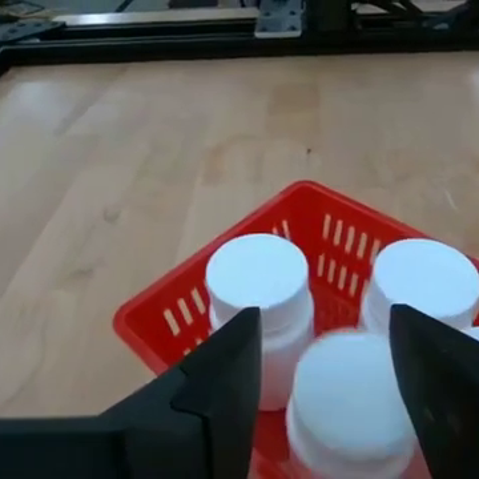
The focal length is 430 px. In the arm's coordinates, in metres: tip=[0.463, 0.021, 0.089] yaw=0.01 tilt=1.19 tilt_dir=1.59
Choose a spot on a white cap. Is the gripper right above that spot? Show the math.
White cap: at (257, 270)
Where the gripper would land: (321, 365)
Offset right in the picture ≈ -0.021 m
Offset up in the picture ≈ 0.037 m
Picture right, in the arm's axes = (cos(yaw), sin(yaw)) = (cos(0.01), sin(0.01)) = (1.000, 0.010)
Picture up, in the arm's axes = (-sin(yaw), cos(yaw)) = (-0.010, 1.000)
Move = offset right × picture right + offset up × picture up = -0.021 × (1.000, 0.010) + 0.037 × (-0.010, 1.000) = (-0.021, 0.037) m
New position = tip + move = (0.463, 0.021) + (-0.021, 0.037) = (0.442, 0.058) m
Length of the move = √((-0.021)² + 0.037²) = 0.043 m
Lined up (within 0.02 m)? 0.043 ≥ 0.02, so no
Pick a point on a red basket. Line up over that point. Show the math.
Red basket: at (339, 232)
Where the gripper would land: (321, 365)
Offset right in the picture ≈ 0.015 m
Offset up in the picture ≈ 0.091 m
Picture right, in the arm's axes = (cos(yaw), sin(yaw)) = (cos(0.01), sin(0.01)) = (1.000, 0.010)
Picture up, in the arm's axes = (-sin(yaw), cos(yaw)) = (-0.010, 1.000)
Move = offset right × picture right + offset up × picture up = 0.015 × (1.000, 0.010) + 0.091 × (-0.010, 1.000) = (0.014, 0.091) m
New position = tip + move = (0.463, 0.021) + (0.014, 0.091) = (0.477, 0.112) m
Length of the move = √(0.014² + 0.091²) = 0.092 m
Lined up already (within 0.02 m)? 0.092 ≥ 0.02, so no
